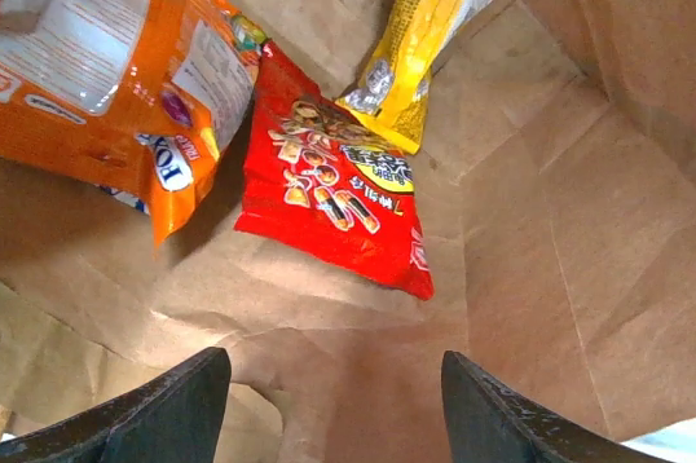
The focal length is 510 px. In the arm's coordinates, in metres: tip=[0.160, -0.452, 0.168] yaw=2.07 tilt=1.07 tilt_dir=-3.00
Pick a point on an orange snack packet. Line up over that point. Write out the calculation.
Orange snack packet: pixel (118, 89)
Where the gripper would land: (241, 361)
Error right in the image ~ -0.059 m
Error up in the image ~ 0.111 m
Image right, in the arm's axes = (cos(yaw), sin(yaw)) = (cos(2.07), sin(2.07)) = (-0.479, 0.878)
Image up, in the arm's axes = (-sin(yaw), cos(yaw)) = (-0.878, -0.479)
Move = error right * image right + error up * image up = -0.059 * (-0.479, 0.878) + 0.111 * (-0.878, -0.479) = (-0.069, -0.105) m
Target = tip + move = (0.160, -0.452) + (-0.069, -0.105) = (0.091, -0.557) m
Distance to move = sqrt((-0.069)**2 + (-0.105)**2) = 0.126 m
Lined up before moving (within 0.02 m)? 0.126 >= 0.02, so no
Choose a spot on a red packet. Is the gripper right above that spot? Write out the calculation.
Red packet: pixel (327, 193)
Where the gripper would land: (241, 361)
Error right in the image ~ 0.035 m
Error up in the image ~ 0.080 m
Image right, in the arm's axes = (cos(yaw), sin(yaw)) = (cos(2.07), sin(2.07)) = (-0.479, 0.878)
Image up, in the arm's axes = (-sin(yaw), cos(yaw)) = (-0.878, -0.479)
Move = error right * image right + error up * image up = 0.035 * (-0.479, 0.878) + 0.080 * (-0.878, -0.479) = (-0.087, -0.008) m
Target = tip + move = (0.160, -0.452) + (-0.087, -0.008) = (0.073, -0.460) m
Distance to move = sqrt((-0.087)**2 + (-0.008)**2) = 0.087 m
Lined up (within 0.02 m)? 0.087 >= 0.02, so no
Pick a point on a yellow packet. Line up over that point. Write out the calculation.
Yellow packet: pixel (388, 100)
Where the gripper would land: (241, 361)
Error right in the image ~ 0.092 m
Error up in the image ~ 0.156 m
Image right, in the arm's axes = (cos(yaw), sin(yaw)) = (cos(2.07), sin(2.07)) = (-0.479, 0.878)
Image up, in the arm's axes = (-sin(yaw), cos(yaw)) = (-0.878, -0.479)
Move = error right * image right + error up * image up = 0.092 * (-0.479, 0.878) + 0.156 * (-0.878, -0.479) = (-0.181, 0.006) m
Target = tip + move = (0.160, -0.452) + (-0.181, 0.006) = (-0.021, -0.446) m
Distance to move = sqrt((-0.181)**2 + 0.006**2) = 0.181 m
Lined up before moving (within 0.02 m)? 0.181 >= 0.02, so no
